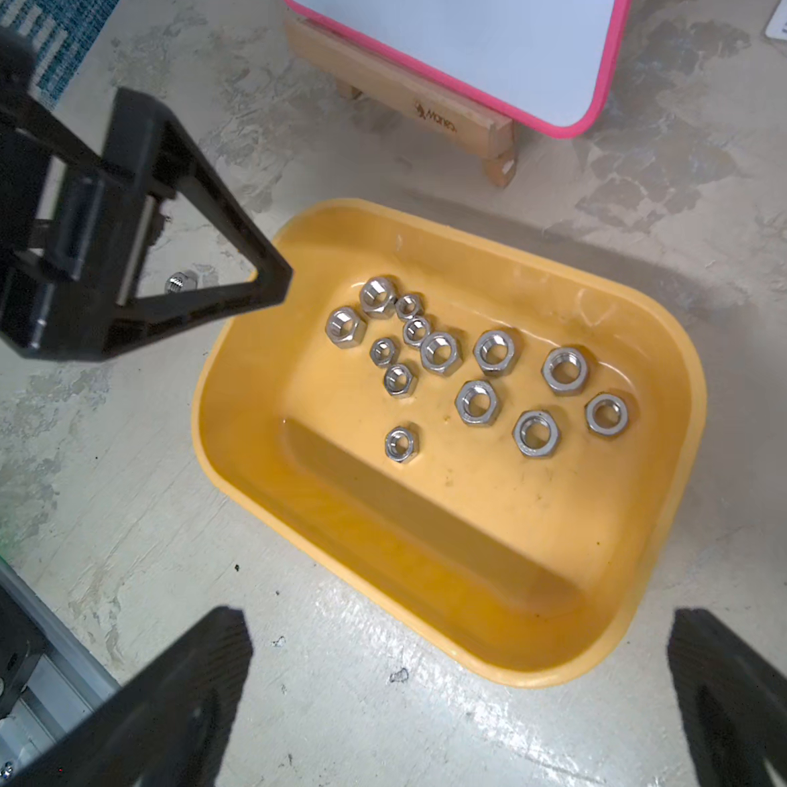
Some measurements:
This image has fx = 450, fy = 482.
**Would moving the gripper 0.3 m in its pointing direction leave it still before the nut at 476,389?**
Nope.

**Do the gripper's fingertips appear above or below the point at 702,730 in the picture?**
Above.

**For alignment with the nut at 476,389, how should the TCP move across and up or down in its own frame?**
0.009 m right / 0.036 m down.

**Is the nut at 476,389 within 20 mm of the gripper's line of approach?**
Nope.

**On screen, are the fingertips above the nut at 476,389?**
Nope.

